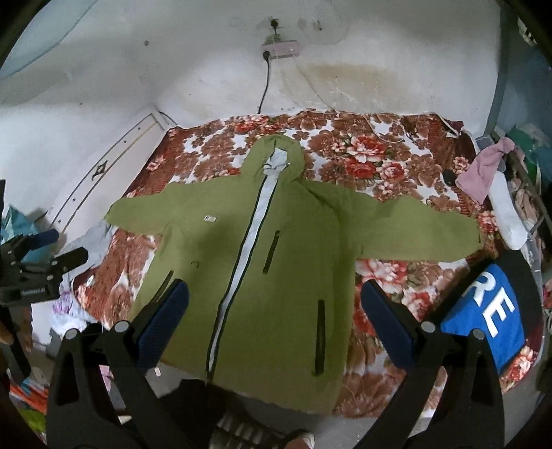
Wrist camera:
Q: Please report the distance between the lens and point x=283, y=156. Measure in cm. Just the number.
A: 85.7
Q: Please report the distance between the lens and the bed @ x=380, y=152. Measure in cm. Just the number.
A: 83.2
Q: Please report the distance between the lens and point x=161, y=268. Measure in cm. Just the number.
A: 64.8
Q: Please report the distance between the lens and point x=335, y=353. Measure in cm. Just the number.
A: 41.7
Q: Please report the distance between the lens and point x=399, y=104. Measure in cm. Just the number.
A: 82.3
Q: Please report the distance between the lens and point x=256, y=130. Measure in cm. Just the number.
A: 105.7
